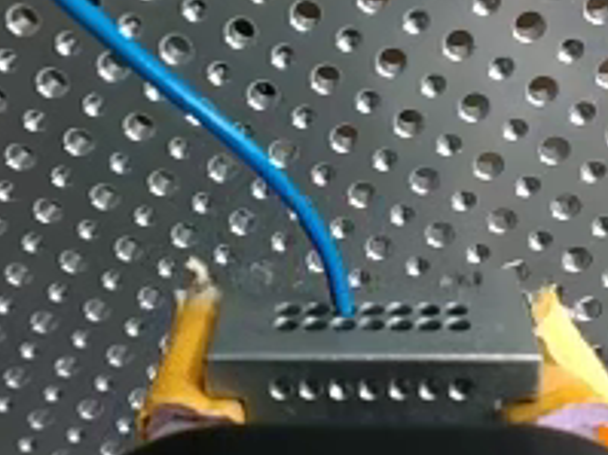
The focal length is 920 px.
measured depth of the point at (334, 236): 0.297 m
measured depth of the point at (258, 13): 0.262 m
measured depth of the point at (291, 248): 0.301 m
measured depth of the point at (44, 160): 0.293 m
